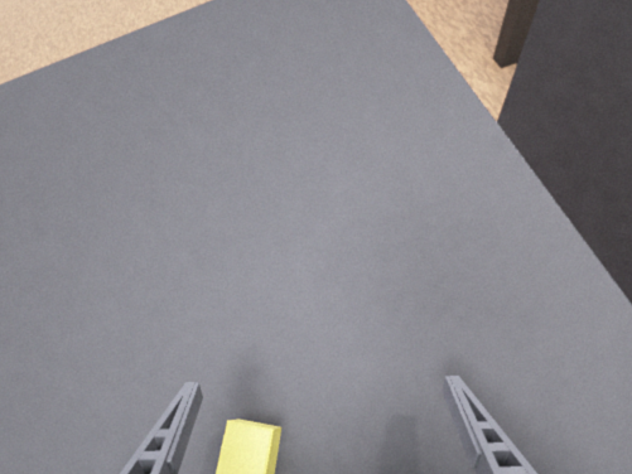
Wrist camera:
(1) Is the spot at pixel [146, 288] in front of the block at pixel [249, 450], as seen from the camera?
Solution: no
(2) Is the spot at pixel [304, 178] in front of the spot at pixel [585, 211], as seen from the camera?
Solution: yes
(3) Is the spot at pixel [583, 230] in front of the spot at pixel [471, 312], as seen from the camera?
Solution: no
